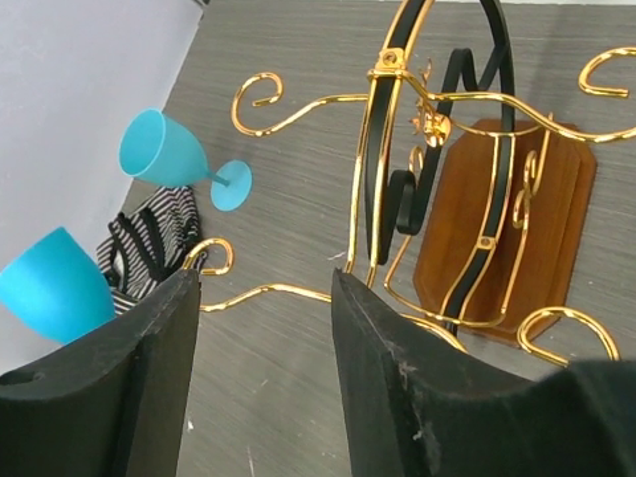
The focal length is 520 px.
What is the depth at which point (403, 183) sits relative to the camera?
0.318 m

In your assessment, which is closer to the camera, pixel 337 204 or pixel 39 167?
pixel 337 204

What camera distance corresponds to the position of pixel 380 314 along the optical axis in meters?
0.107

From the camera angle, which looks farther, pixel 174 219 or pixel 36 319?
pixel 174 219

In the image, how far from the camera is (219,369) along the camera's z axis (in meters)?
0.661

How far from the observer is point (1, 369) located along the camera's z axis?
0.841 meters

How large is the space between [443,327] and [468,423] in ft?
1.561

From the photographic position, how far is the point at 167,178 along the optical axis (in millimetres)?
606

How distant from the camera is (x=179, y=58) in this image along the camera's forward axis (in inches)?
35.85

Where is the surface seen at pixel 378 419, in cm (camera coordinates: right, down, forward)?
(0.9, 2.9, 8.6)

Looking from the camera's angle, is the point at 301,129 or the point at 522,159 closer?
the point at 522,159

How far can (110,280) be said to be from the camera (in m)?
0.776

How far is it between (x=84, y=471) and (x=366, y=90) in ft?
2.052

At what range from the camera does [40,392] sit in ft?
0.196

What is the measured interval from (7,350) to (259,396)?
50.4 centimetres

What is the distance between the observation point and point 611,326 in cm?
45.9

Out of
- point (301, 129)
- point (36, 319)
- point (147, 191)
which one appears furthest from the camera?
point (147, 191)

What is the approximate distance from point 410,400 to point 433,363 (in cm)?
1.6

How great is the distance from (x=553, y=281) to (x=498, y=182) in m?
0.101

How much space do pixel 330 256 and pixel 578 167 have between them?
0.269m

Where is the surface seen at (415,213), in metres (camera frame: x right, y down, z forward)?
(0.061, -0.016, 0.339)

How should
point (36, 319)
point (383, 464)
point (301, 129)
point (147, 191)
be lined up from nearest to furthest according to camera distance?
point (383, 464), point (36, 319), point (301, 129), point (147, 191)

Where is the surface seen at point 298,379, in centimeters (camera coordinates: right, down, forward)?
(-2.3, 16.0, 60.0)
